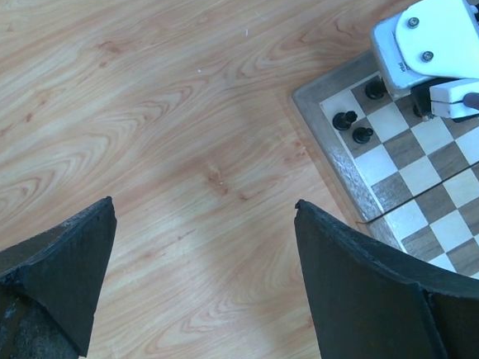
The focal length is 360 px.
what sideways move puts the gripper in line with the small black pawn at x=343, y=119?
Best guess: 5.0 in right.
